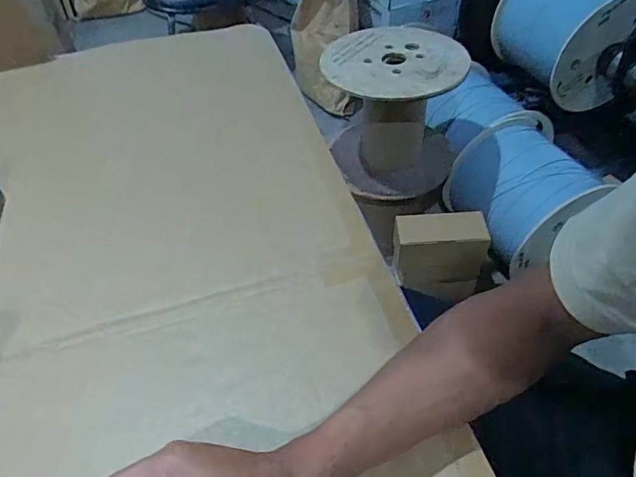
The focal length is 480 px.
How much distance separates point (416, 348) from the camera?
39.0 cm

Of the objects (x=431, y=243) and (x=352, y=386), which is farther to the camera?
(x=431, y=243)

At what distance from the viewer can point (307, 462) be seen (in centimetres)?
32.3

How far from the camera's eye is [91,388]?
1.424 feet

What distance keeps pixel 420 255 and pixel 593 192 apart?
16.72 inches

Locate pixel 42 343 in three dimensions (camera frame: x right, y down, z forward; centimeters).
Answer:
(-27.6, 10.5, 48.5)

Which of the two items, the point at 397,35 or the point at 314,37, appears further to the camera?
the point at 314,37

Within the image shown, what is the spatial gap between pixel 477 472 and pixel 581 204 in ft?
3.106

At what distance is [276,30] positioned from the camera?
96.92 inches

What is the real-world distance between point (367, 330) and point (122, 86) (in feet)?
2.221

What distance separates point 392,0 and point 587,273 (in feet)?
5.721

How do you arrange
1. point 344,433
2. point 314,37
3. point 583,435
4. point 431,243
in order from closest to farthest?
point 344,433
point 583,435
point 431,243
point 314,37

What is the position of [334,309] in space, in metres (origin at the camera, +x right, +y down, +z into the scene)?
(0.016, 0.072, 0.491)

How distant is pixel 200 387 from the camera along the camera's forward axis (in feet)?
1.425

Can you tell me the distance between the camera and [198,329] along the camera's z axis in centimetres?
47.3

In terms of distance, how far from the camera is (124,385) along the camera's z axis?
0.435 m

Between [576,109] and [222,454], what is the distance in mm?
1512

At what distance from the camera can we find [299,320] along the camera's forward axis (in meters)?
0.484

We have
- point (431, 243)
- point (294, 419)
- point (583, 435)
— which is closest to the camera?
point (294, 419)

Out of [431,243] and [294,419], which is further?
[431,243]

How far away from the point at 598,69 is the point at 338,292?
1248 mm

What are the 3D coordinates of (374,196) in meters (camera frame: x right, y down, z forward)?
(0.144, -0.106, 1.233)

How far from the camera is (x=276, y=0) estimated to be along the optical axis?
2.310 metres
